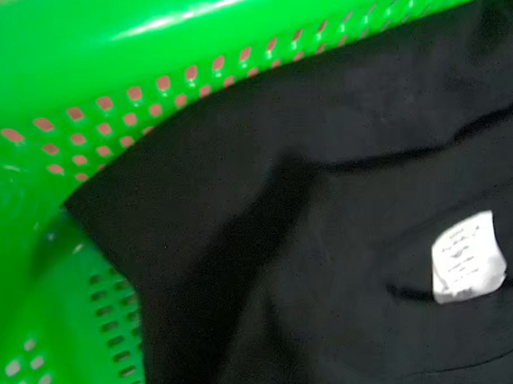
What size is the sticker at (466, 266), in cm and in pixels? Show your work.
Physical size ≈ 2.7 cm
Edges: (455, 225), (475, 297)
Size in the image = √((475 − 455)² + (297 − 225)²) = 75 px
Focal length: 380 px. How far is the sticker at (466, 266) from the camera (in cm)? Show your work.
Depth = focal length × physical size / size in the image = 380 × 2.7 / 75 = 13.7 cm
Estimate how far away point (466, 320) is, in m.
0.137
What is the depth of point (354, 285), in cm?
11.8
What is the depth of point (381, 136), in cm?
11.7
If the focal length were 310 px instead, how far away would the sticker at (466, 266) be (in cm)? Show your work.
Depth = focal length × physical size / size in the image = 310 × 2.7 / 75 = 11.2 cm
